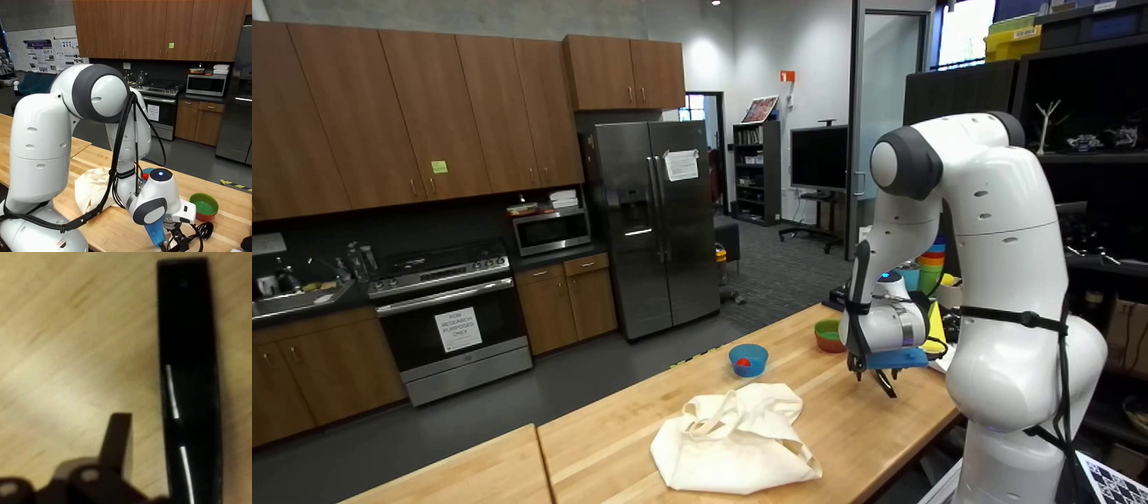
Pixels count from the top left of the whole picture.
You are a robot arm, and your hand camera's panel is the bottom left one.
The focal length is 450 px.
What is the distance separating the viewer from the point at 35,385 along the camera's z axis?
0.178 meters

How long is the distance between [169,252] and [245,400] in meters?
0.062

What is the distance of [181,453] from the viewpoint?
0.176m

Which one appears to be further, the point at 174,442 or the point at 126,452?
the point at 174,442

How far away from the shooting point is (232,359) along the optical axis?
15.8 cm

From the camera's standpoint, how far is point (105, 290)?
0.502 ft

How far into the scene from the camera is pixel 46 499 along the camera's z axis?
4.44 inches

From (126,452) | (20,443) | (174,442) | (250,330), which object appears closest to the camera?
(126,452)

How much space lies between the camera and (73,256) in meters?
0.149

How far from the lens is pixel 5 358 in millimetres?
174

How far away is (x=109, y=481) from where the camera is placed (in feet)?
0.366

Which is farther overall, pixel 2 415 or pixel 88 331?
pixel 2 415

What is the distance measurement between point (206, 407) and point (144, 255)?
2.34 inches

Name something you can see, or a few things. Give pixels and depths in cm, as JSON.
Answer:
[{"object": "long black utensil", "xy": [190, 390], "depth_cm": 16.2}]

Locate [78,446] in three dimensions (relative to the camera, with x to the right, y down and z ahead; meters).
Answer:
(-0.019, 0.029, 0.191)

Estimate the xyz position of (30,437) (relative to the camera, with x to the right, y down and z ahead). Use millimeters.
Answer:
(-39, 25, 193)
